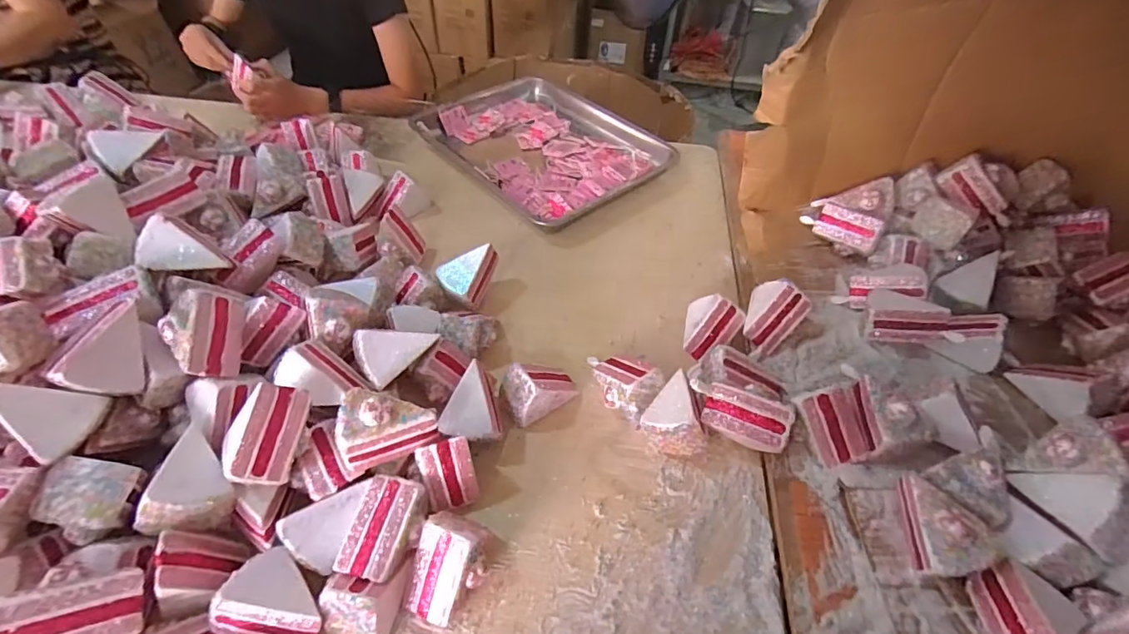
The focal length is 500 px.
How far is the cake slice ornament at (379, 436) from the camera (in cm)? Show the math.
Edge pixels: (333, 431), (437, 431)
True span ≈ 10.2 cm
Span in the image = 437 - 333 = 104 px
Depth = focal length * true span / span in the image = 500 * 10.2 / 104 = 49.0 cm
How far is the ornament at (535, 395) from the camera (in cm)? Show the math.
Edge pixels: (510, 410), (568, 374)
True span ≈ 8.3 cm
Span in the image = sqrt((568 - 510)^2 + (410 - 374)^2) = 68 px
Depth = focal length * true span / span in the image = 500 * 8.3 / 68 = 61.0 cm
